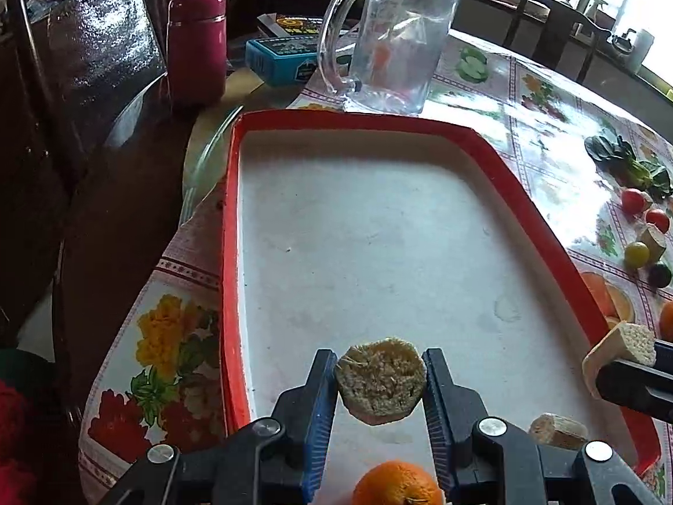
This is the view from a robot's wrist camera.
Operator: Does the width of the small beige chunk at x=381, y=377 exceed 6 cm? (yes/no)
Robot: no
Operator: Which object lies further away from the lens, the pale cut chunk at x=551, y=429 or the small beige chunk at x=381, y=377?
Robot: pale cut chunk
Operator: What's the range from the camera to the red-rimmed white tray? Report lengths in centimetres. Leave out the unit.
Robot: 22.7
